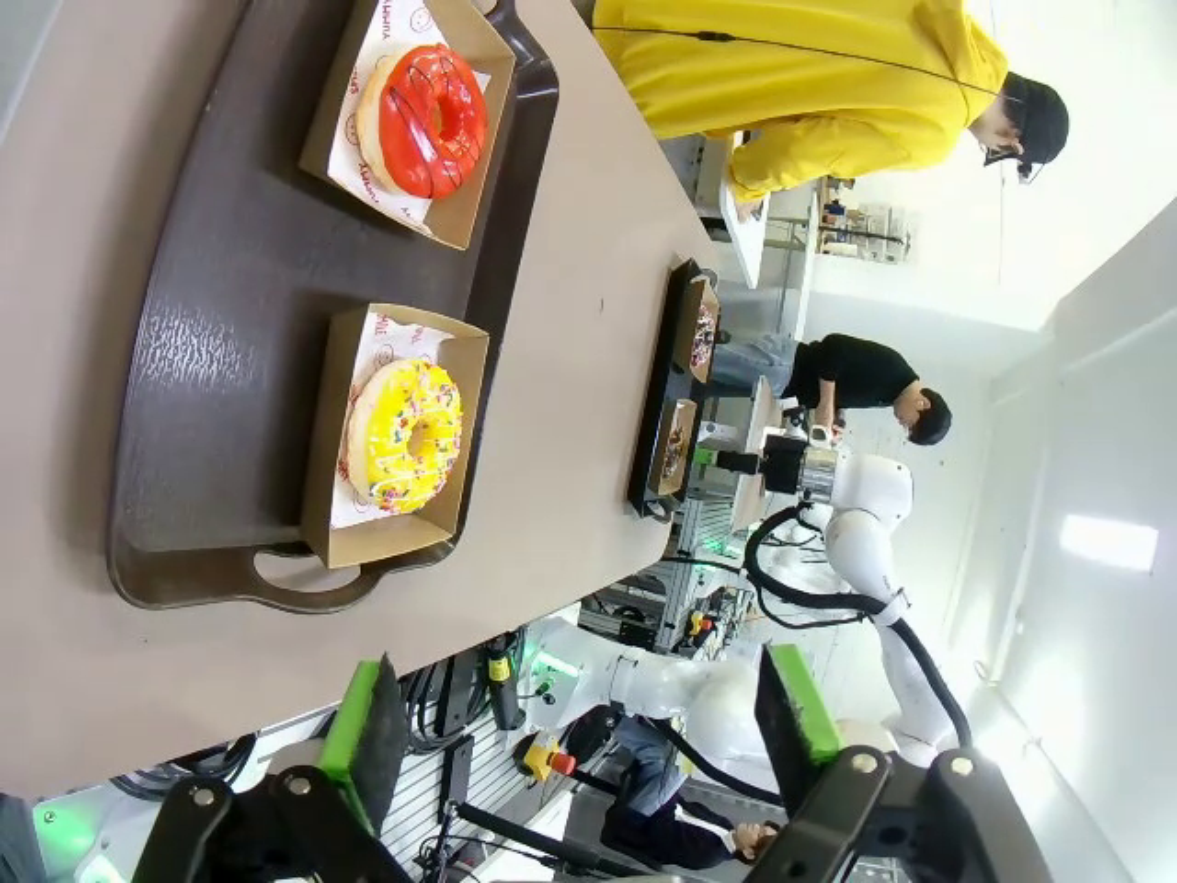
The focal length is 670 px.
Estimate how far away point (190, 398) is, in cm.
27.0
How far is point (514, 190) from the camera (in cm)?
46.9
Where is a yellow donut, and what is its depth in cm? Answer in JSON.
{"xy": [407, 414], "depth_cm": 37.8}
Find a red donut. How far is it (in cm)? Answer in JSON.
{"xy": [423, 105], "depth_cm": 31.7}
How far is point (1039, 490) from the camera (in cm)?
350.0
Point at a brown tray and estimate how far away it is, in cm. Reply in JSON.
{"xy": [267, 249], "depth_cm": 29.3}
